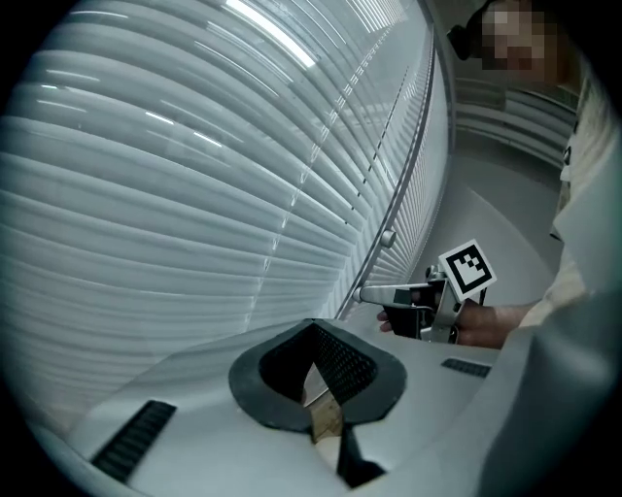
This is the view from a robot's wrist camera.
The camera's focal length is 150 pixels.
How far apart are point (421, 312) and point (426, 317) in real space, point to point? Tell me briefly.
Point (426, 317) lies at a distance from point (421, 312) of about 1.5 centimetres.

How far apart are point (428, 327) and point (351, 251) in real space, point to point? Tell me briefly.
Point (351, 251) lies at a distance from point (428, 327) of about 18.9 centimetres.

How far apart are point (438, 291) and point (442, 313) in real space, point to point? Tell me briefly.
Point (442, 313) lies at a distance from point (438, 291) of about 2.9 centimetres.

What's farther from the viewpoint: point (421, 312) or point (442, 313)? Tell me briefly.
Between point (421, 312) and point (442, 313), the more distant from the lens is point (421, 312).

What's the range from the camera to point (438, 291)? Tell me briefly.
Point (438, 291) has a depth from the camera of 15.8 centimetres.

